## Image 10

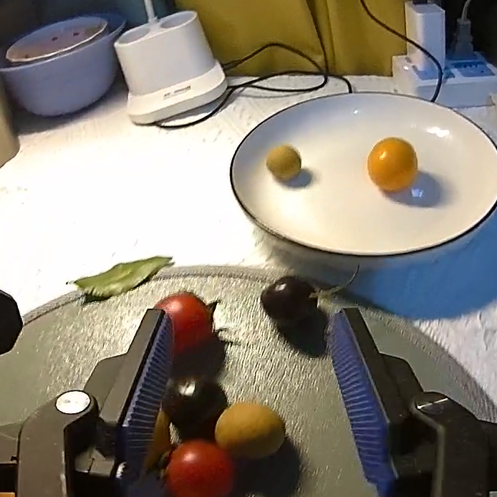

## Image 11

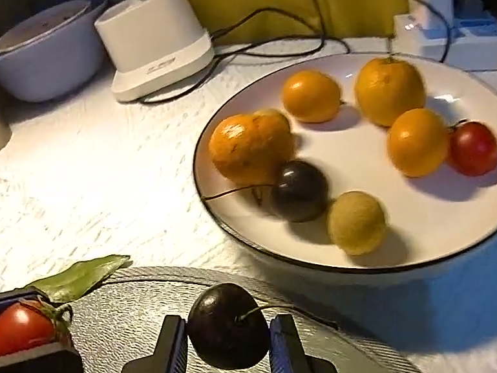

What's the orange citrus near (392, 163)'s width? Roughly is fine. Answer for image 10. 34 millimetres
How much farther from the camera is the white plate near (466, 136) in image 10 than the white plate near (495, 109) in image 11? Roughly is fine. 108 millimetres
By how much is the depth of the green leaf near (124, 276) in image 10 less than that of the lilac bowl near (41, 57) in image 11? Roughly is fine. 72 millimetres
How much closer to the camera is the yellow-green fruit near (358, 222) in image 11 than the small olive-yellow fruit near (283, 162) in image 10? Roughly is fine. 141 millimetres
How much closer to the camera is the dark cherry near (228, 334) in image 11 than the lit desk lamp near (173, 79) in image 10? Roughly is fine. 322 millimetres
